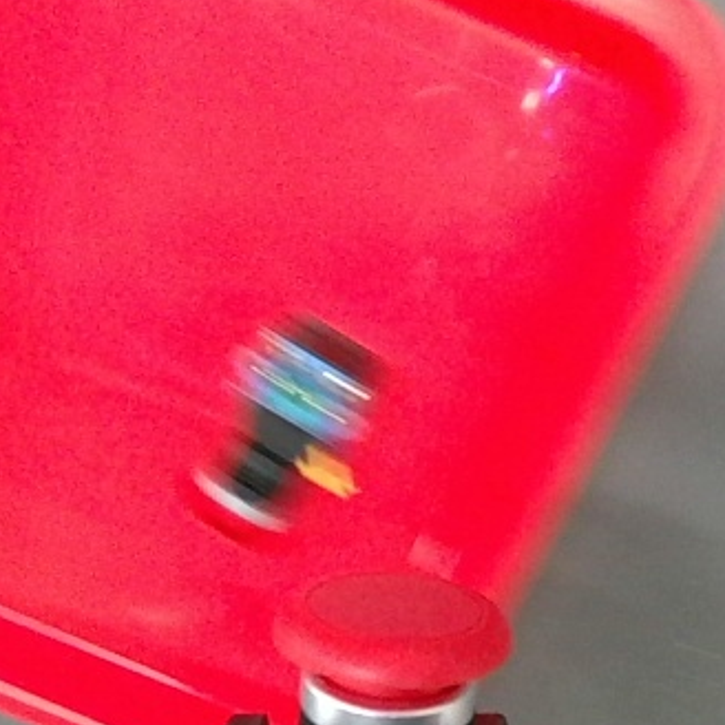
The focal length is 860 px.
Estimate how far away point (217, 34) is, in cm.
25.6
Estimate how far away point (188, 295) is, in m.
0.295
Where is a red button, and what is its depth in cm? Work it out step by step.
Position in the image: (390, 633)
Edge pixels: (280, 641), (509, 628)
Span in pixels = sqrt((509 - 280)^2 + (641 - 628)^2) = 229 px
True span ≈ 3.9 cm
Depth = focal length * true span / span in pixels = 860 * 3.9 / 229 = 14.6 cm
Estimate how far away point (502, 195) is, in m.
0.263
